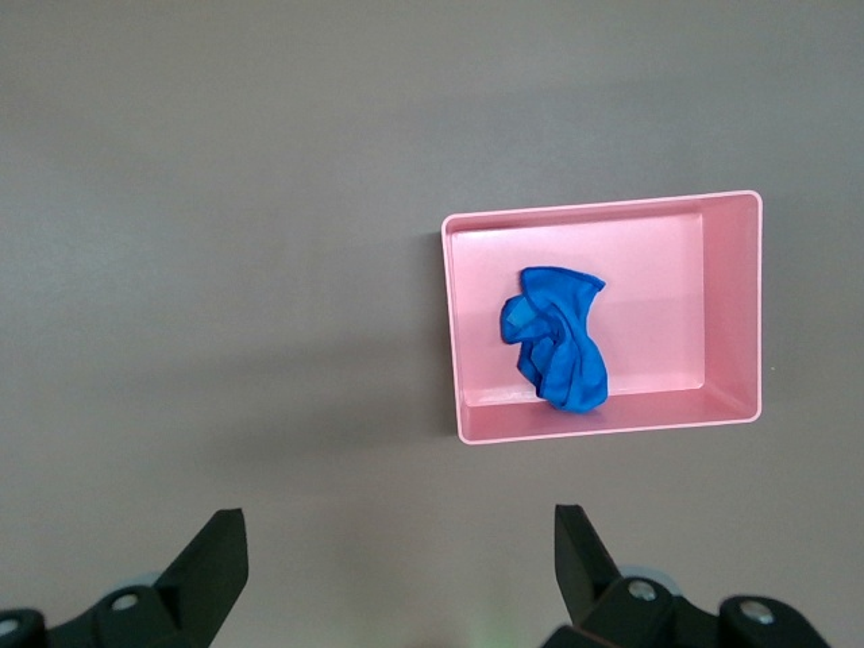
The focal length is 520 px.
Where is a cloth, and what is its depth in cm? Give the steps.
Pixel: (555, 336)
Endpoints: (551, 267), (556, 407)
Apparent size = √((556 - 551)² + (407 - 267)²) = 140 px
True size ≈ 16.3 cm
Distance from the camera = focal length · true size / apparent size = 520 · 16.3 / 140 = 60.5 cm
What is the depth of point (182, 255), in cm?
62.8
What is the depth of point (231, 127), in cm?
60.7
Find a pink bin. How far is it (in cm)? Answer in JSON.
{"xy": [601, 211], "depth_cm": 57.4}
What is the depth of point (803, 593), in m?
0.678
